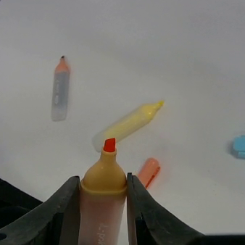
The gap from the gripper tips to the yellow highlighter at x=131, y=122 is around 8 inches.
